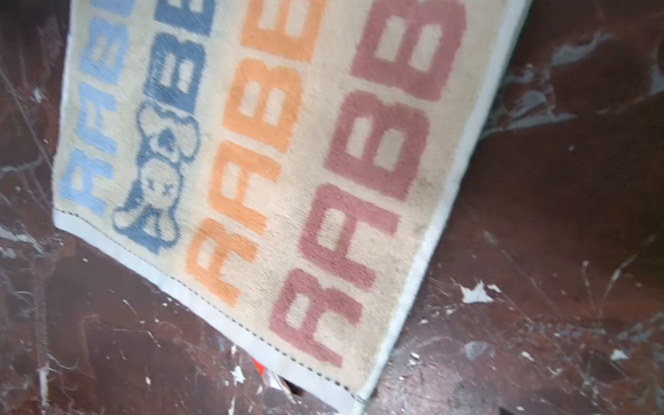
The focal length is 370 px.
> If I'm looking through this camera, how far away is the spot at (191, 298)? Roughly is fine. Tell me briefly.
Relative to the camera, the spot at (191, 298) sits at a depth of 22 cm.
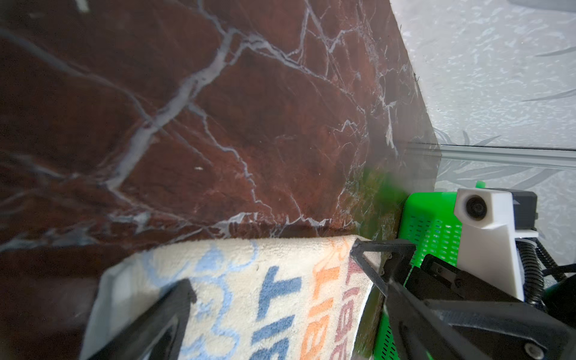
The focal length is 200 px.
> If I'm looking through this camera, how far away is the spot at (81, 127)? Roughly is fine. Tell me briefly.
Relative to the camera, the spot at (81, 127) sits at a depth of 7 cm.
